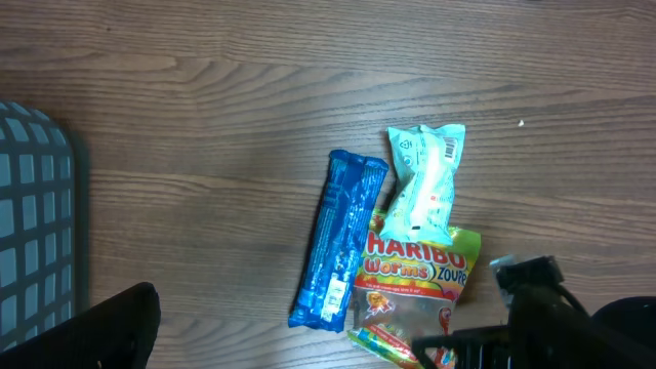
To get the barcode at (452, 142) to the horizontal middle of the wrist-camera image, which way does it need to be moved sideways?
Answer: left
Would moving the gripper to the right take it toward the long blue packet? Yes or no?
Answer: Yes
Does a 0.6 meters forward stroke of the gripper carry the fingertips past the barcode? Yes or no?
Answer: Yes
